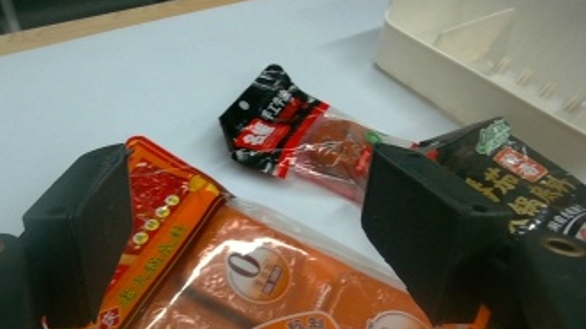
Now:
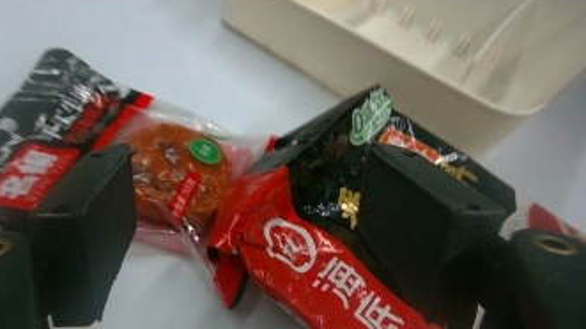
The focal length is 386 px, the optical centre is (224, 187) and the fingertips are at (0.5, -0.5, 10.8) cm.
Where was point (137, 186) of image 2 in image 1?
[330, 150]
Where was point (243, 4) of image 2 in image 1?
[397, 53]
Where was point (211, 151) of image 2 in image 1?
[377, 140]
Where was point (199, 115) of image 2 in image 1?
[360, 122]
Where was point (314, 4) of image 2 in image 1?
[455, 58]
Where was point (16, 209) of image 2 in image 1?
[256, 151]
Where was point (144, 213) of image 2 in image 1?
[332, 168]
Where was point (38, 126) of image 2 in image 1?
[259, 109]
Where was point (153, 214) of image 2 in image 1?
[340, 169]
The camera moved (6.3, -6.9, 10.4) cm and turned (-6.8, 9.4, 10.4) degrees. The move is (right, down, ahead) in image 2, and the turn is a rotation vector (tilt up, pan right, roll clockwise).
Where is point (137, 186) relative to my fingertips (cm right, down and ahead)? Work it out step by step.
In image 1: (330, 150)
Lens distortion: small
With the camera's turn undone = (330, 150) rotated by (6.8, -9.4, -10.4) degrees = (254, 92)
Shift in x = 254 - 137 = 117 px
Pixels from centre = 254 - 224 = 30 px
Depth = (focal length * move right - pixels from centre * move ahead) / shift = (386 * 6.3 - 30 * 10.4) / 117 = (2431.8 - 312) / 117 = 2119.8 / 117 = 18.1 cm
Right of the camera = (x - centre x) * depth / focal length = (137 - 224) * 18.1 / 386 = -4.1 cm
Down from the camera = (y - centre y) * depth / focal length = (186 - 187) * 18.1 / 386 = 0.0 cm
Offset = (right, down, depth) - fingertips = (-4.1, 0.0, 18.1) - (0.5, -0.5, 10.8) = (-4.6, 0.5, 7.3) cm
Would closing now pinch that exact spot? no
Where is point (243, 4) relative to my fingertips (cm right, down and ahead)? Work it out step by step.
In image 1: (397, 53)
Lens distortion: small
With the camera's turn undone = (397, 53) rotated by (6.8, -9.4, -10.4) degrees = (302, -16)
Shift in x = 302 - 243 = 59 px
Pixels from centre = 302 - 224 = 78 px
Depth = (focal length * move right - pixels from centre * move ahead) / shift = (386 * 6.3 - 78 * 10.4) / 59 = (2431.8 - 811.2) / 59 = 1620.6 / 59 = 27.5 cm
Right of the camera ≈ 1.3 cm
Down from the camera ≈ -13.2 cm
Offset = (right, down, depth) - fingertips = (1.3, -13.2, 27.5) - (0.5, -0.5, 10.8) = (0.8, -12.7, 16.7) cm
Would closing now pinch that exact spot? no
